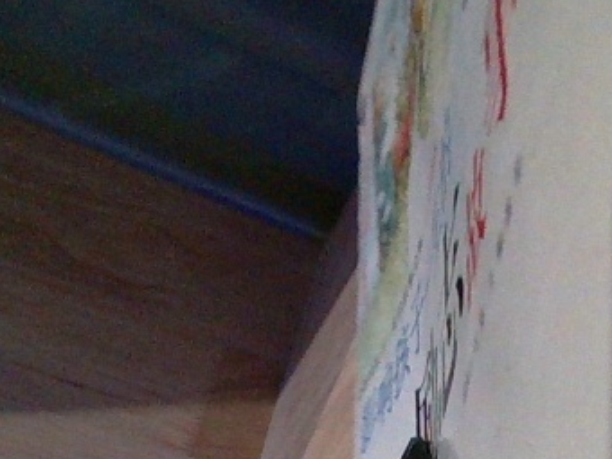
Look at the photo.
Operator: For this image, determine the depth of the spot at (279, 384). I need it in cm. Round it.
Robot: 41cm.
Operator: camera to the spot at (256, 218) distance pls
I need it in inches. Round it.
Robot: 20in.
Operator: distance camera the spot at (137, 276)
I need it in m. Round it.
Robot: 0.44m.
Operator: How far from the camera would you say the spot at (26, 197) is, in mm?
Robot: 451mm.
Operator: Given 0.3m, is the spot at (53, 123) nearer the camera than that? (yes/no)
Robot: No.
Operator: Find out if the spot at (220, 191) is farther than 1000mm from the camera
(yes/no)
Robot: No.
